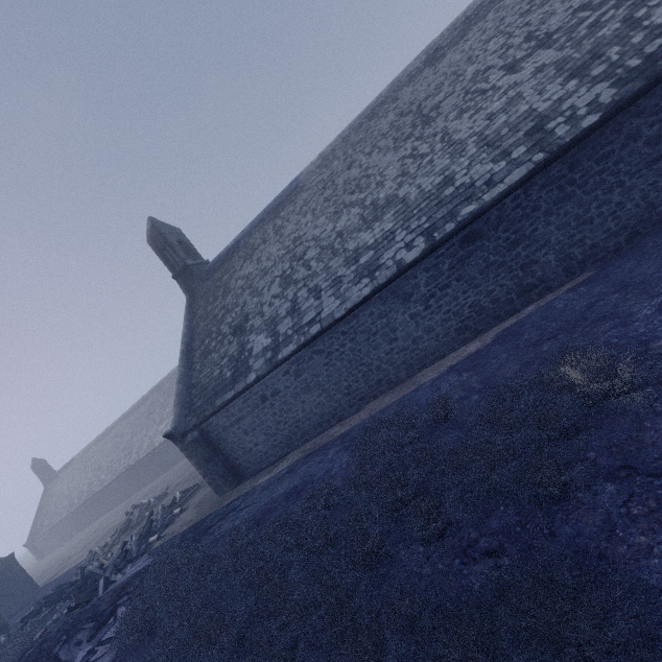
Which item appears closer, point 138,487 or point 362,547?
point 362,547

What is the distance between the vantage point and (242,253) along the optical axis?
16170 millimetres

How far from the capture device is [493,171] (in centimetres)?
871

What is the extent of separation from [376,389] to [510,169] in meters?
7.08

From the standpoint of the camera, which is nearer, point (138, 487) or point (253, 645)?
point (253, 645)

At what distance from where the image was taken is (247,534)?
7.62 meters

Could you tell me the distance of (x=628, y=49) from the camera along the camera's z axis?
7684 mm

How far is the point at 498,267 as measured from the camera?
8.89 m

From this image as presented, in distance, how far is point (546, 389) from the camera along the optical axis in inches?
194

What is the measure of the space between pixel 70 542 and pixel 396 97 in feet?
186

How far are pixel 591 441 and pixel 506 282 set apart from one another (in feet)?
18.9

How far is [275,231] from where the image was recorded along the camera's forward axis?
1501 centimetres

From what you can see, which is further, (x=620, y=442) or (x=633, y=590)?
(x=620, y=442)

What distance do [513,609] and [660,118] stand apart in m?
10.1

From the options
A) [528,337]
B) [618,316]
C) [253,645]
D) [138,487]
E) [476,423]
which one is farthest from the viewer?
[138,487]

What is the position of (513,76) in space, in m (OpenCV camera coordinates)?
(5.29, -7.40, 9.67)

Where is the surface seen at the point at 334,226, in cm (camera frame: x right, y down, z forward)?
(13, -385, 1222)

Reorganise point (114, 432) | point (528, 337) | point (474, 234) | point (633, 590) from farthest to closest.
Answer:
point (114, 432) > point (474, 234) > point (528, 337) > point (633, 590)

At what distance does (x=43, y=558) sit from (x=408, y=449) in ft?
218

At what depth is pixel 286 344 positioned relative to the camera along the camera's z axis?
1123 centimetres

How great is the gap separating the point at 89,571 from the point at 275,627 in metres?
15.3

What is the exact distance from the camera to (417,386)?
30.7ft

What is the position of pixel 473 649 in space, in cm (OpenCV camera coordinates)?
(111, 249, 262)
